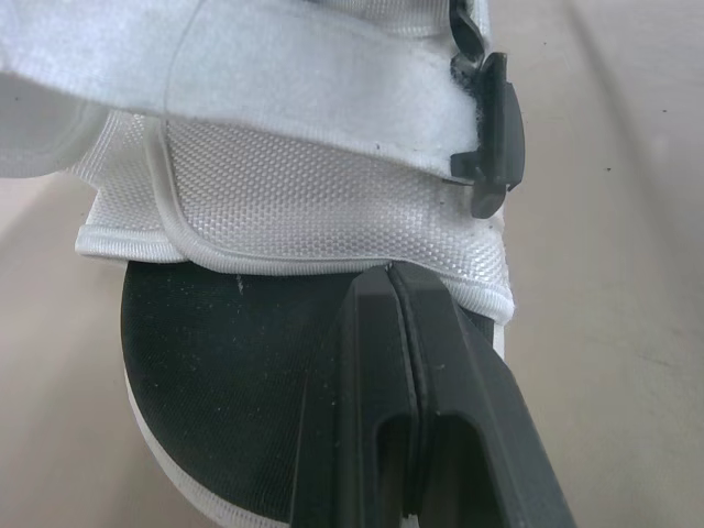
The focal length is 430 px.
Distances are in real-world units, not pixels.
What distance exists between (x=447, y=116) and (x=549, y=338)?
0.192 feet

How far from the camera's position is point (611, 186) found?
0.139m

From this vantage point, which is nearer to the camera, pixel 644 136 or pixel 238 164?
pixel 238 164

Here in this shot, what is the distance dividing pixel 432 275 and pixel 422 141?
1.19 inches

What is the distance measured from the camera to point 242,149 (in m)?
0.102

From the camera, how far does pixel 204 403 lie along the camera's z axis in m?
0.092

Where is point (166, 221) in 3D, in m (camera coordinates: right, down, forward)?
(-0.046, -0.010, 0.106)

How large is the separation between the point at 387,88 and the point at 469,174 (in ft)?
0.082

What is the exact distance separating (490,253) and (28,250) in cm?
17.0

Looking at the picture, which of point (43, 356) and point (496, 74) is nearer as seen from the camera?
point (496, 74)

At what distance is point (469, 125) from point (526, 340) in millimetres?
53

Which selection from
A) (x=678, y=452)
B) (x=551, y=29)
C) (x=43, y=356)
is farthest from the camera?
(x=551, y=29)

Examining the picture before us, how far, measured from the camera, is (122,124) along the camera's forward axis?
0.413 feet

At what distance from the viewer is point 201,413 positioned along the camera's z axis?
9.1cm

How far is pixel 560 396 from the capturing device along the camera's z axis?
0.097 meters

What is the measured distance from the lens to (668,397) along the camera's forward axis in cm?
9.5

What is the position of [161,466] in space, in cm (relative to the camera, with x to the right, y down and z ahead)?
(-4.5, 4.7, 9.9)

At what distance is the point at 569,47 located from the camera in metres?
0.203

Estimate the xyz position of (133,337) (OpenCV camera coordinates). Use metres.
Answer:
(-0.053, 0.018, 0.104)

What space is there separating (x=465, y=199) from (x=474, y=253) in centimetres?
1.3

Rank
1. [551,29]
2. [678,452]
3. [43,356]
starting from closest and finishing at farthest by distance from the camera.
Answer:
[678,452] → [43,356] → [551,29]

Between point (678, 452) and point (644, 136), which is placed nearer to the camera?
point (678, 452)

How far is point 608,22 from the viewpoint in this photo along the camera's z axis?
21.5 cm
